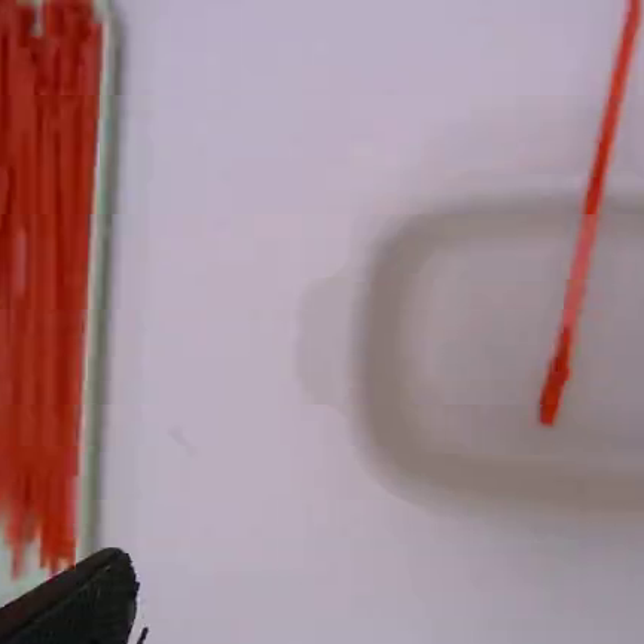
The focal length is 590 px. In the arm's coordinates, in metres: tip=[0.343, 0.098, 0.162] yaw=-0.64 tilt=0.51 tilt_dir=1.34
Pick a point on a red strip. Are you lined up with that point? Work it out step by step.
Red strip: pixel (583, 237)
Spot straight below the gripper: (492, 439)
Error right in the image ≈ 0.043 m
Error up in the image ≈ 0.096 m
Image right, in the arm's axes = (cos(yaw), sin(yaw)) = (cos(-0.64), sin(-0.64)) = (0.802, -0.597)
Image up, in the arm's axes = (-sin(yaw), cos(yaw)) = (0.597, 0.802)
Move = error right × image right + error up × image up = 0.043 × (0.802, -0.597) + 0.096 × (0.597, 0.802) = (0.092, 0.051) m
Target = tip + move = (0.343, 0.098) + (0.092, 0.051) = (0.435, 0.149) m
Distance to move = √(0.092² + 0.051²) = 0.105 m
Lined up (within 0.02 m)? 0.105 ≥ 0.02, so no
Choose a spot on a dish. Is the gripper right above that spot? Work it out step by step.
Dish: pixel (397, 446)
Spot straight below the gripper: (492, 439)
Error right in the image ≈ -0.043 m
Error up in the image ≈ -0.002 m
Image right, in the arm's axes = (cos(yaw), sin(yaw)) = (cos(-0.64), sin(-0.64)) = (0.802, -0.597)
Image up, in the arm's axes = (-sin(yaw), cos(yaw)) = (0.597, 0.802)
Move = error right × image right + error up × image up = -0.043 × (0.802, -0.597) + (-0.002) × (0.597, 0.802) = (-0.036, 0.024) m
Target = tip + move = (0.343, 0.098) + (-0.036, 0.024) = (0.307, 0.122) m
Distance to move = √((-0.036)² + 0.024²) = 0.043 m
Lined up (within 0.02 m)? 0.043 ≥ 0.02, so no
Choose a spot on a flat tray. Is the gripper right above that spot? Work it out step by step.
Flat tray: pixel (9, 268)
Spot straight below the gripper: (492, 439)
Error right in the image ≈ -0.277 m
Error up in the image ≈ 0.096 m
Image right, in the arm's axes = (cos(yaw), sin(yaw)) = (cos(-0.64), sin(-0.64)) = (0.802, -0.597)
Image up, in the arm's axes = (-sin(yaw), cos(yaw)) = (0.597, 0.802)
Move = error right × image right + error up × image up = -0.277 × (0.802, -0.597) + 0.096 × (0.597, 0.802) = (-0.165, 0.242) m
Target = tip + move = (0.343, 0.098) + (-0.165, 0.242) = (0.178, 0.340) m
Distance to move = √((-0.165)² + 0.242²) = 0.293 m
Lined up (within 0.02 m)? 0.293 ≥ 0.02, so no
